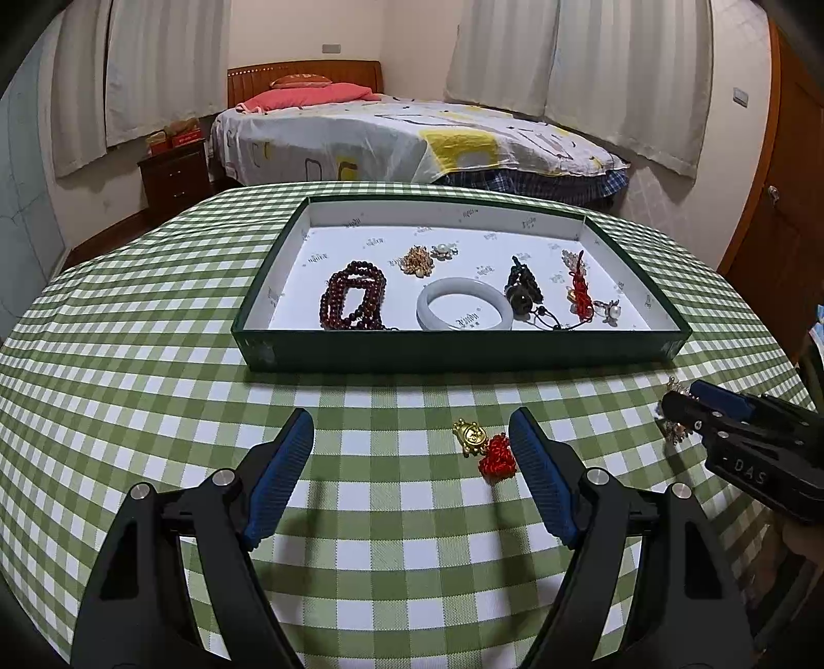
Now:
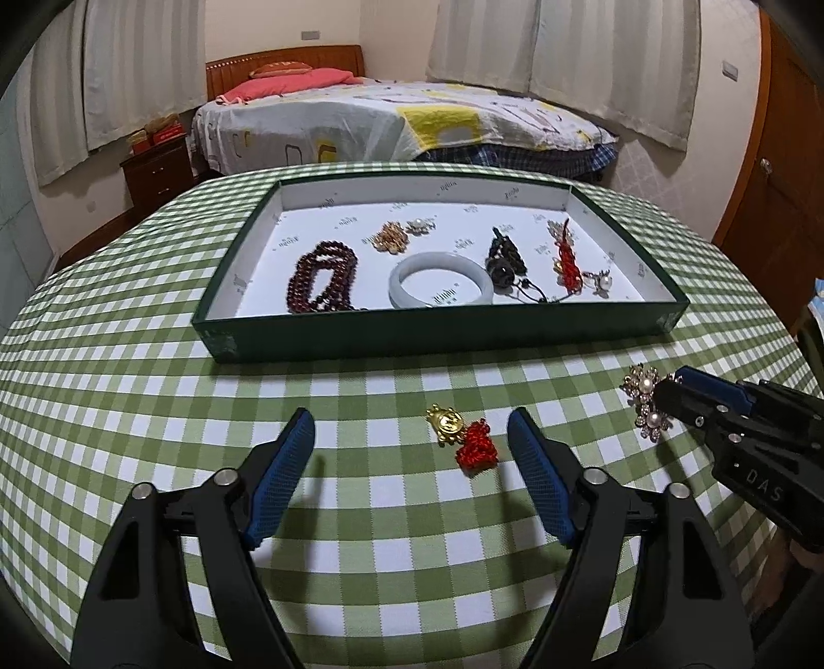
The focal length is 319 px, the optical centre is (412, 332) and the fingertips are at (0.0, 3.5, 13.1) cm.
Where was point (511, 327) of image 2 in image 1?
[529, 351]
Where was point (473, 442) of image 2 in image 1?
[495, 453]
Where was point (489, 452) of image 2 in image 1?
[509, 462]
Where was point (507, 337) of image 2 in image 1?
[525, 361]
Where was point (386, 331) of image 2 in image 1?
[416, 351]
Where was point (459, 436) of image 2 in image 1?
[482, 448]
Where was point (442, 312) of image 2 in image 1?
[468, 336]
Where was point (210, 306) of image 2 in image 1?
[248, 316]
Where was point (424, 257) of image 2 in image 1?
[449, 282]
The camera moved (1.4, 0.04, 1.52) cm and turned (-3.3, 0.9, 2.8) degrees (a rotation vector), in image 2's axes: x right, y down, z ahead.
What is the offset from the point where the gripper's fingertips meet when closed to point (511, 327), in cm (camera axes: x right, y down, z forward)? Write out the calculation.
Match in image 1: (529, 351)
Lens distortion: too large to triangulate
Depth by eye ≈ 16.6 cm
Right of the camera ≈ 5.4 cm
Down from the camera ≈ -0.3 cm
Offset = (right, down, depth) - fingertips = (5.4, -0.3, 16.6) - (0.0, 3.5, 13.1) = (5.4, -3.8, 3.5) cm
If I closed now, would that point be between the fingertips? no
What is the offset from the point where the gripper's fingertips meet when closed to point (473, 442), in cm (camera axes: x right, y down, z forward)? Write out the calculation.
Match in image 1: (495, 453)
Lens distortion: too large to triangulate
Depth by eye ≈ 13.0 cm
Right of the camera ≈ 2.6 cm
Down from the camera ≈ 4.8 cm
Offset = (right, down, depth) - fingertips = (2.6, 4.8, 13.0) - (0.0, 3.5, 13.1) = (2.6, 1.3, -0.1) cm
If I closed now, would that point be between the fingertips? maybe
